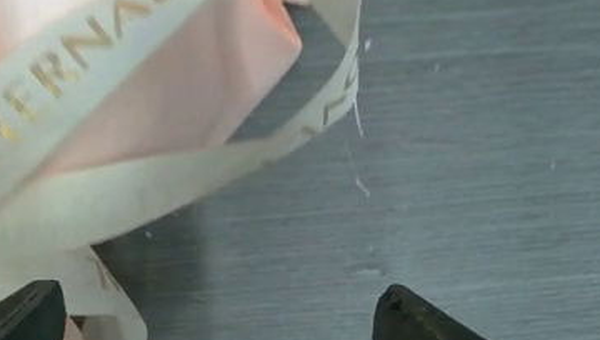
Need to know if pixel x=565, y=94 is further from the camera than pixel x=457, y=329. (Y/N)
Y.

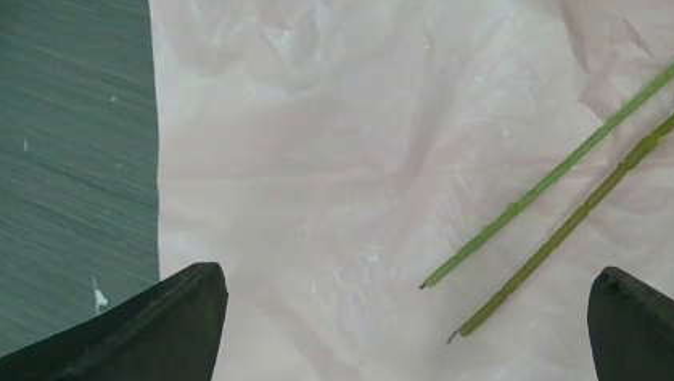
Need to know if pixel x=447, y=29 is further from the camera than pixel x=82, y=81. (Y/N)
N.

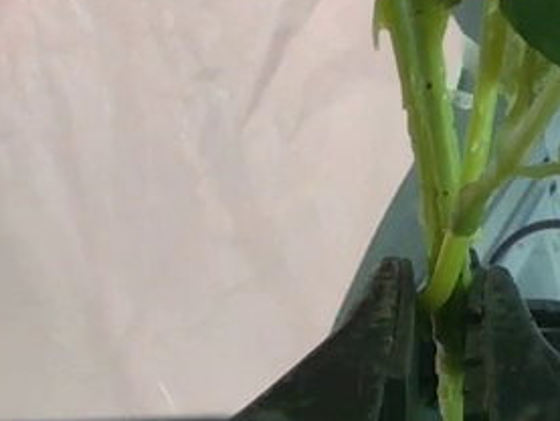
Need to know if pixel x=21, y=148 is further from the camera than pixel x=243, y=144. (Y/N)
N.

